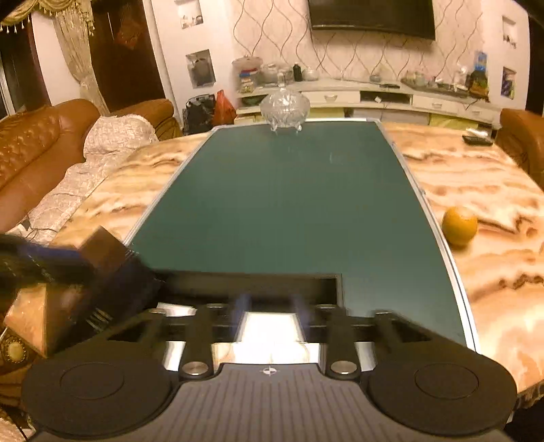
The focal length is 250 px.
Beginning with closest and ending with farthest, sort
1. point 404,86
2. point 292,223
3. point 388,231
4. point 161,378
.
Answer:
point 161,378 < point 388,231 < point 292,223 < point 404,86

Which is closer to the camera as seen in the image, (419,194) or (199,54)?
(419,194)

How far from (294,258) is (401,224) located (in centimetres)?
19.3

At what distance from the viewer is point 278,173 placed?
554 millimetres

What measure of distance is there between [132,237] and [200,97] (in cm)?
207.8

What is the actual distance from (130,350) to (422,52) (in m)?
2.661

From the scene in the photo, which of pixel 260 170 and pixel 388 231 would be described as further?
pixel 260 170

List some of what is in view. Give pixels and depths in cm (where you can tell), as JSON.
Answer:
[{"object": "dark open tray", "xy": [272, 282], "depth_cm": 27.7}, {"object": "glass bowl", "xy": [284, 108]}, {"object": "orange", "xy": [459, 224], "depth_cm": 31.4}, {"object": "long green mat", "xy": [289, 203], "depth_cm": 46.6}, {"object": "marble table", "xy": [492, 272]}]

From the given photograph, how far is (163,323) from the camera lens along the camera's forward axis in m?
0.080

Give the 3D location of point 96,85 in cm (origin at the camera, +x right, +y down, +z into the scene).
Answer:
(-192.8, -164.4, 195.7)

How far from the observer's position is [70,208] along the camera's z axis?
0.879m

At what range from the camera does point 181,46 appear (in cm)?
178.4

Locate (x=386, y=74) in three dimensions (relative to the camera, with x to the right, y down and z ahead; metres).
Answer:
(1.057, -1.451, 1.794)

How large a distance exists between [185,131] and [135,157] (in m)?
1.479

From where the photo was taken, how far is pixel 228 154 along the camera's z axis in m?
0.666

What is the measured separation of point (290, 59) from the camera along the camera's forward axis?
1.858 m

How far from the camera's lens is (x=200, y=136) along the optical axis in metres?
0.878

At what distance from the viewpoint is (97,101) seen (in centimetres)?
200.7
